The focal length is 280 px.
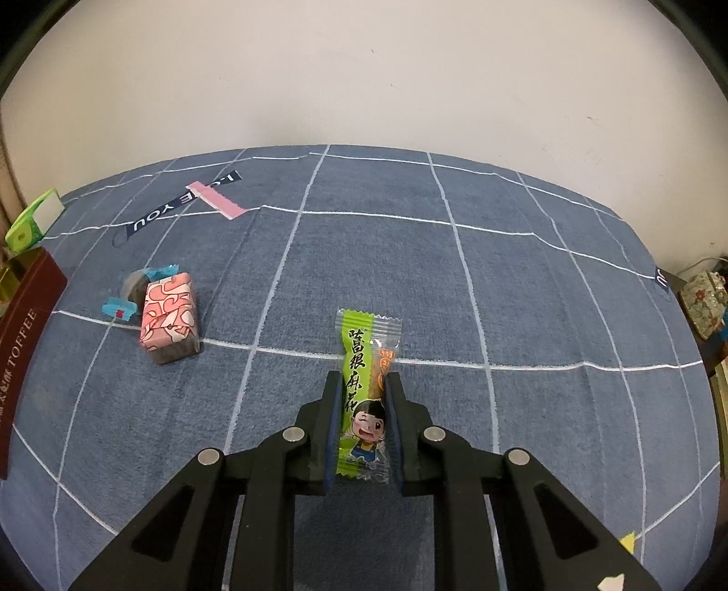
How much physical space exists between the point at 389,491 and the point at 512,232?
0.223 metres

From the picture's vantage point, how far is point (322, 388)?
13.0cm

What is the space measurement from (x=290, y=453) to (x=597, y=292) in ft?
0.847

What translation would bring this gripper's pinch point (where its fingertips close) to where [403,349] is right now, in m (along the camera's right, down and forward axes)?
(0.020, -0.015, 0.016)

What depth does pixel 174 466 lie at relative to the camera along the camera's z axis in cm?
9.6

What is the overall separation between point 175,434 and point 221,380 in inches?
1.57

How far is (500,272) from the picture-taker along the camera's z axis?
0.185m

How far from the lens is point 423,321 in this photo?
0.156 metres

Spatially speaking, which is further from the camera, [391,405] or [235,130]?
[235,130]

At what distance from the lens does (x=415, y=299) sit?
166mm

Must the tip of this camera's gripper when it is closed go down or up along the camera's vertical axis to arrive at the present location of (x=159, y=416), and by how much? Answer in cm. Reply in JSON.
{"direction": "down", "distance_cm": 2.0}

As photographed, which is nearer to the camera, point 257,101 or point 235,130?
point 257,101

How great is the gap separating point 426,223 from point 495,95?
228mm

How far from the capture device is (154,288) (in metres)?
0.132

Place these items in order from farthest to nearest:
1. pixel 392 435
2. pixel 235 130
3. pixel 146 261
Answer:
pixel 235 130, pixel 146 261, pixel 392 435

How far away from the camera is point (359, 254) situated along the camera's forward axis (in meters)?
0.188

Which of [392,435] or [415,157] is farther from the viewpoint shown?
[415,157]

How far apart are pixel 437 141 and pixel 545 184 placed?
0.167 m

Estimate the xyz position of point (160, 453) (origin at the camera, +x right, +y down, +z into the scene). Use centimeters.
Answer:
(-10.1, 7.3, 9.9)

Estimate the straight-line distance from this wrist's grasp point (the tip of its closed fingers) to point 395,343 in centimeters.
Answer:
2.5

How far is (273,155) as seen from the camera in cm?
30.0

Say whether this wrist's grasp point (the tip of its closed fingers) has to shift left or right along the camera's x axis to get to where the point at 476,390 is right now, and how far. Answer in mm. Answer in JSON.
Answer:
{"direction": "right", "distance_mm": 57}

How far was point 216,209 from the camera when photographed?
0.222 metres

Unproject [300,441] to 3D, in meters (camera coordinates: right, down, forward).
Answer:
(-0.018, 0.039, 0.074)

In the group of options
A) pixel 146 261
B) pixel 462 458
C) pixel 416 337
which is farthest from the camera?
pixel 146 261

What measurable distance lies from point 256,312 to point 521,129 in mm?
378

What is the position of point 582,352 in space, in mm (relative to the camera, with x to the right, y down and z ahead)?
(149, 30, 145)
